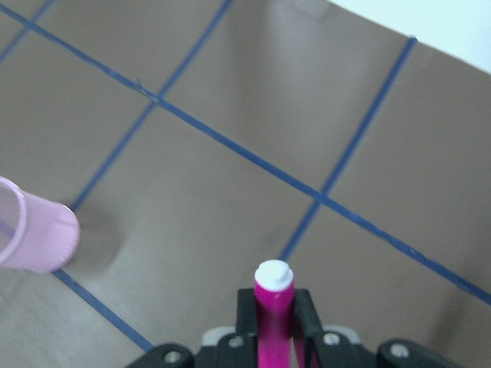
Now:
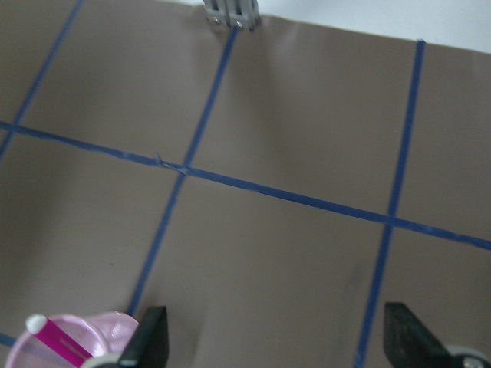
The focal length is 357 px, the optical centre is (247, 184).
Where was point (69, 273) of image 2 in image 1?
[36, 160]
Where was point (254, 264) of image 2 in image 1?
[186, 199]
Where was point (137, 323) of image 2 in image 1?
[76, 219]
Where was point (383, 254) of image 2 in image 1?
[303, 225]
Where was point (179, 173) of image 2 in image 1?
[151, 101]
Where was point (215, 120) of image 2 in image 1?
[198, 63]
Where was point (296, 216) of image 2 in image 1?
[238, 169]
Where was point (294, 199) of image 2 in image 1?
[242, 153]
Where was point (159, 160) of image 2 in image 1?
[138, 85]
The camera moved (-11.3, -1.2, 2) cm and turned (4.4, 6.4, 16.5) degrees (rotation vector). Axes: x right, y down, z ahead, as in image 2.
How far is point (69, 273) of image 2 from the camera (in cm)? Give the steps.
Same point in image 1: (36, 160)
Lens distortion: small
With the camera's turn undone = (36, 160) rotated by (-4.4, -6.4, -16.5) degrees = (-16, 258)
Disparity in x = -16 − 69 = -85 px
Pixels from centre = -16 − 247 = -263 px
Depth = (focal length × move right − pixels from centre × move ahead) / disparity = (357 × (-11.3) − (-263) × 2) / (-85) = (-4034.1 − (-526)) / (-85) = -3508.1 / (-85) = 41.3 cm
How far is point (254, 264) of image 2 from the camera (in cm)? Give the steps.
Same point in image 1: (186, 199)
Lens distortion: small
With the camera's turn undone = (186, 199) rotated by (-4.4, -6.4, -16.5) degrees = (155, 250)
Disparity in x = 155 − 254 = -99 px
Pixels from centre = 155 − 247 = -92 px
Depth = (focal length × move right − pixels from centre × move ahead) / disparity = (357 × (-11.3) − (-92) × 2) / (-99) = (-4034.1 − (-184)) / (-99) = -3850.1 / (-99) = 38.9 cm
